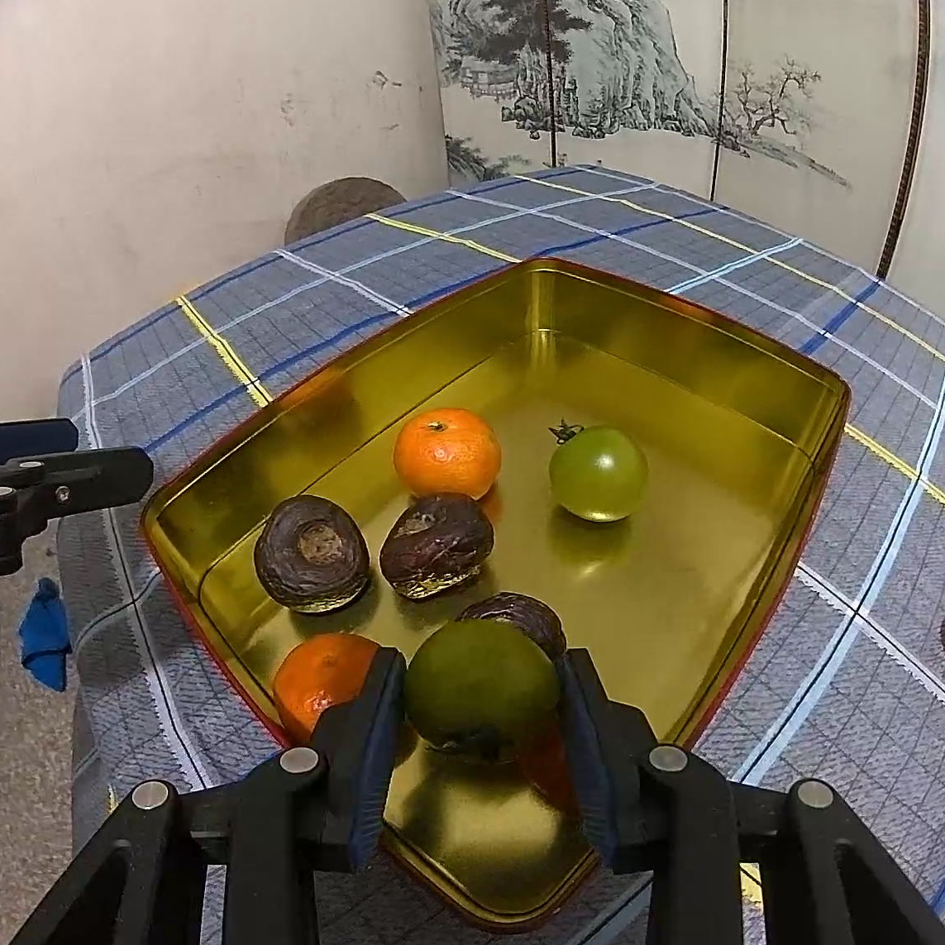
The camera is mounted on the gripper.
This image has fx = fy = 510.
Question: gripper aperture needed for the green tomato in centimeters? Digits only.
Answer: 3.6

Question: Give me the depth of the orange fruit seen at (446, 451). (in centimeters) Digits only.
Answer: 18.1

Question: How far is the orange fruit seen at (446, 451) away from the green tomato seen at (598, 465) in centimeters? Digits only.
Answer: 5.4

